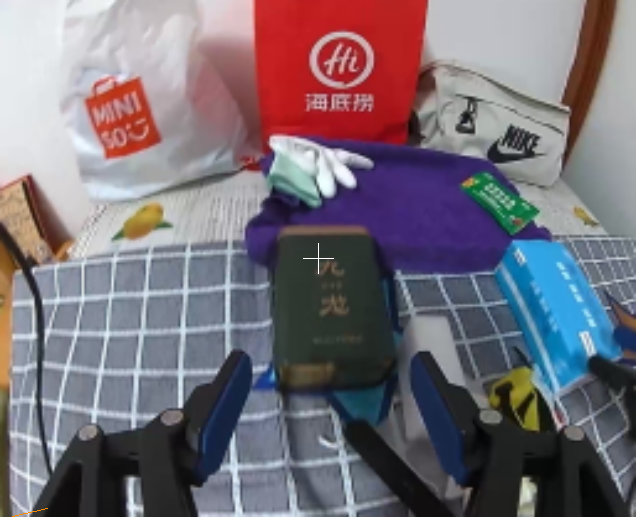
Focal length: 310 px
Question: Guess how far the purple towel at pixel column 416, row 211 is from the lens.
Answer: Roughly 37.1 cm

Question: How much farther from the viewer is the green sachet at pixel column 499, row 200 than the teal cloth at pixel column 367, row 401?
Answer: Roughly 15.6 cm

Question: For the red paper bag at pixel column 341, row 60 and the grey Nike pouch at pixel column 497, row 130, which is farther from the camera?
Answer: The grey Nike pouch

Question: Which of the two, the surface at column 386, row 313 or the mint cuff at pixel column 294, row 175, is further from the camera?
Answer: The mint cuff at pixel column 294, row 175

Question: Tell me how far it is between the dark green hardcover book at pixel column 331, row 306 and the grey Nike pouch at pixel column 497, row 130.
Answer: Roughly 42.2 cm

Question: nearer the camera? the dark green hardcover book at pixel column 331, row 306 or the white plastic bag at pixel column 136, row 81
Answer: The dark green hardcover book

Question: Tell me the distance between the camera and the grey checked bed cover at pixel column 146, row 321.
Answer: Roughly 25.1 cm

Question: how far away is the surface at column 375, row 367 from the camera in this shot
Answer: Roughly 18.9 cm

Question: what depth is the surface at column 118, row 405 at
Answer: Roughly 19.7 cm

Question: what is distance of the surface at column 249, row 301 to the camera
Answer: Roughly 26.9 cm

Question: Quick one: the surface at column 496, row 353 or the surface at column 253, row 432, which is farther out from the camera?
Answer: The surface at column 496, row 353

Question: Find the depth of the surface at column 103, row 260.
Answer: Roughly 27.3 cm

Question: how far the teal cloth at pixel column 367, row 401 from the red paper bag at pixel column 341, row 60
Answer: Roughly 39.7 cm

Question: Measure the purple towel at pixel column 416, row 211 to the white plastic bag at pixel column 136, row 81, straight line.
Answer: Roughly 36.5 cm

